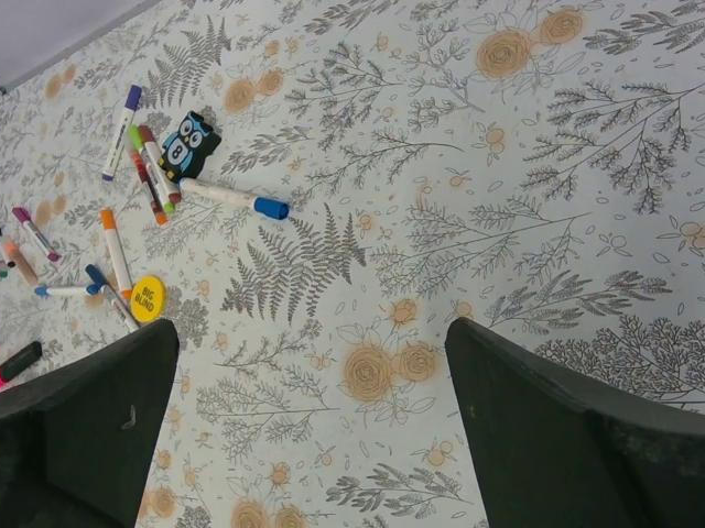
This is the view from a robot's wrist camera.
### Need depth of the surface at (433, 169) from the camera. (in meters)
Around 0.379 meters.

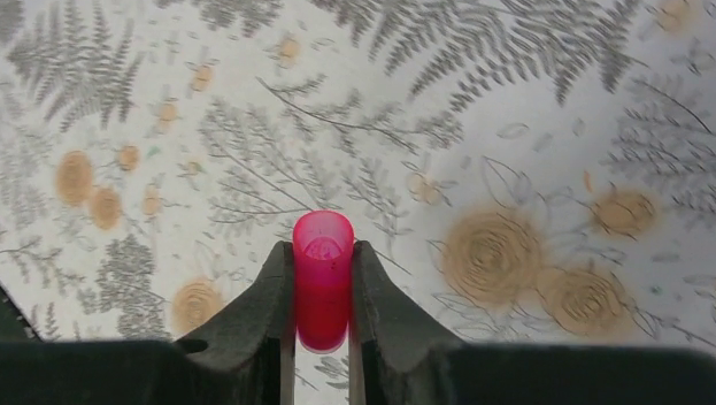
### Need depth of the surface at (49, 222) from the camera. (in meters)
Around 0.351 meters.

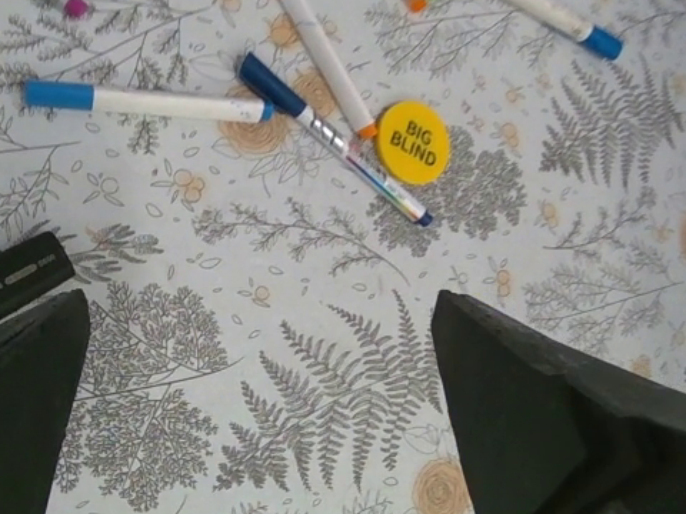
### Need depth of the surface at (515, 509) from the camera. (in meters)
Around 0.108 meters.

